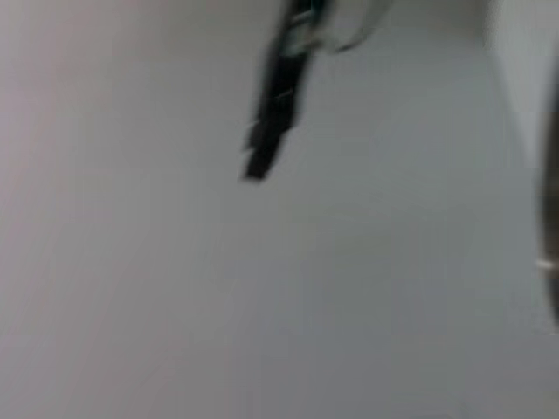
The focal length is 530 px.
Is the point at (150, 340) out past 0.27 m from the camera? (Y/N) Y
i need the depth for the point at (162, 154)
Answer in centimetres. 45.0 cm
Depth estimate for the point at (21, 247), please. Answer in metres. 0.454 m
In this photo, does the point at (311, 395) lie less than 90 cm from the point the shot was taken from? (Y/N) Y
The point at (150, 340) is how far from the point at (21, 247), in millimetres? 138 mm
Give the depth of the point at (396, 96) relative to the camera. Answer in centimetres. 44.3 cm
